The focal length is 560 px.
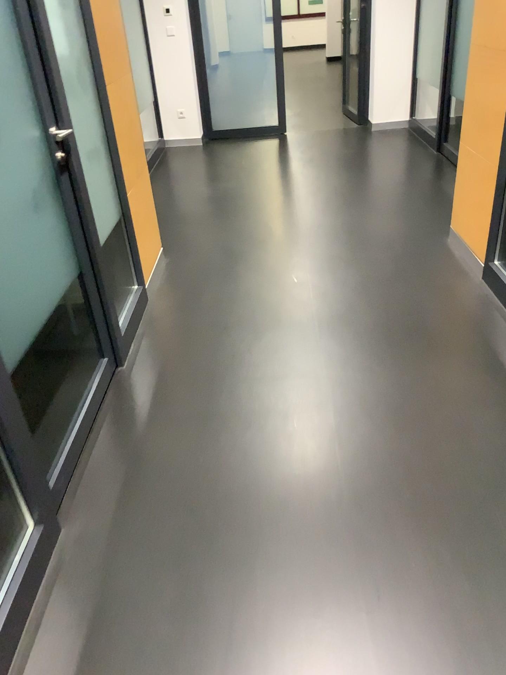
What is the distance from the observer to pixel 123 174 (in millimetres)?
2895

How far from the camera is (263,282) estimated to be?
314 centimetres

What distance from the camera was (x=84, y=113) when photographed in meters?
2.31

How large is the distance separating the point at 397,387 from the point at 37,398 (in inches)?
58.1

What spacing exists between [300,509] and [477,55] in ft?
8.04

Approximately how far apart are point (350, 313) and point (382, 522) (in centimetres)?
127

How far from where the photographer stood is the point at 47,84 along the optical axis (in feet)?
6.29

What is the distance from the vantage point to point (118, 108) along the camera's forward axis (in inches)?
112

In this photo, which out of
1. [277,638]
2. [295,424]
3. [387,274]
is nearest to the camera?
[277,638]

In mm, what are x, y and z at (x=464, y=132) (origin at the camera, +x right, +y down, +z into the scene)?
(1134, -1061, 2990)

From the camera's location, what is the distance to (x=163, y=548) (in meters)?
1.64

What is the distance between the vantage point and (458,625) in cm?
138

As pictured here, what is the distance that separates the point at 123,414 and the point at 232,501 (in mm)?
670

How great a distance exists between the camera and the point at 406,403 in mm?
2121

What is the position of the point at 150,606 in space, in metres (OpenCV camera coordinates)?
(-0.27, 0.73, 1.49)

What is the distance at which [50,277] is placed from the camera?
1880 millimetres

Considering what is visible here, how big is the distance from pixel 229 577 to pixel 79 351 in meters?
1.48

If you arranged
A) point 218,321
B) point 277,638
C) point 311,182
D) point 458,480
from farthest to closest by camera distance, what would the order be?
point 311,182 > point 218,321 > point 458,480 > point 277,638

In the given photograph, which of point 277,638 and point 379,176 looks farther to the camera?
point 379,176

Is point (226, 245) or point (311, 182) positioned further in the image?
point (311, 182)

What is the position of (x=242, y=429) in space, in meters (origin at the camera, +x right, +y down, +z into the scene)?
(-0.03, 0.37, 2.07)

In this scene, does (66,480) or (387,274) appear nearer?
(66,480)

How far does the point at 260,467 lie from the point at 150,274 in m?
1.67
